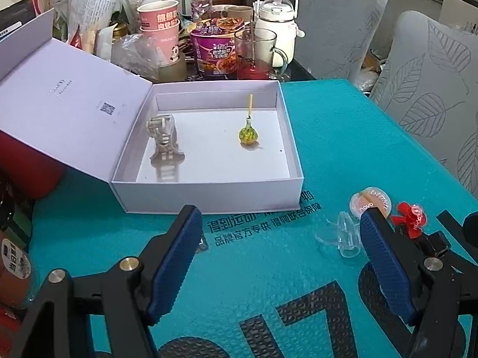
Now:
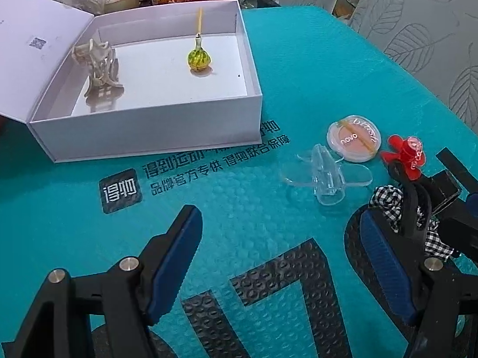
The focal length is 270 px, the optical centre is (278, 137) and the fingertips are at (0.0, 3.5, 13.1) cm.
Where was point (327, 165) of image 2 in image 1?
[349, 227]
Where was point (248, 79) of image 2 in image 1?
[290, 157]
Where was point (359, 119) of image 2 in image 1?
[375, 190]
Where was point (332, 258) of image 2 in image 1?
[348, 295]
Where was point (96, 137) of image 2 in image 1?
[168, 199]
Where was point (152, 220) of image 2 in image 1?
[216, 265]
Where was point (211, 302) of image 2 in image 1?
[261, 323]
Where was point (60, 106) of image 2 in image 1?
[131, 166]
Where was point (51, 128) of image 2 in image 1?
[129, 188]
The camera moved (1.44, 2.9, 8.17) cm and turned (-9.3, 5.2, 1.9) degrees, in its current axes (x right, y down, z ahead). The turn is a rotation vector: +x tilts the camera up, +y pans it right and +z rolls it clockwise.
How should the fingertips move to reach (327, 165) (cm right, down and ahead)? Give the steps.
In image 1: (349, 227)
Lens distortion: too large to triangulate
Depth: about 22.6 cm
Right of the camera = (x - centre x) * depth / focal length = (327 - 278) * 22.6 / 270 = 4.1 cm
Down from the camera = (y - centre y) * depth / focal length = (165 - 137) * 22.6 / 270 = 2.3 cm
From the fingertips = (right, down, depth) - fingertips = (4.1, 2.3, 22.6) - (0.0, 3.5, 13.1) = (4.1, -1.2, 9.5) cm
Between the fingers? no
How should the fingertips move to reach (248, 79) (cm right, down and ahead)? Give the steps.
In image 1: (290, 157)
Lens distortion: small
With the camera's turn undone = (290, 157) rotated by (9.3, -5.2, -1.9) degrees = (265, 113)
Parallax in y = 113 - 79 = 34 px
Pixels from centre = 113 - 137 = -24 px
Depth = (focal length * move down - pixels from centre * move ahead) / parallax = (270 * 2.9 - (-24) * 8.17) / 34 = (783 - (-196.08)) / 34 = 979.08 / 34 = 28.8 cm
Right of the camera = (x - centre x) * depth / focal length = (248 - 278) * 28.8 / 270 = -3.2 cm
Down from the camera = (y - centre y) * depth / focal length = (79 - 137) * 28.8 / 270 = -6.2 cm
From the fingertips = (right, down, depth) - fingertips = (-3.2, -6.2, 28.8) - (0.0, 3.5, 13.1) = (-3.2, -9.7, 15.7) cm
Between the fingers? no
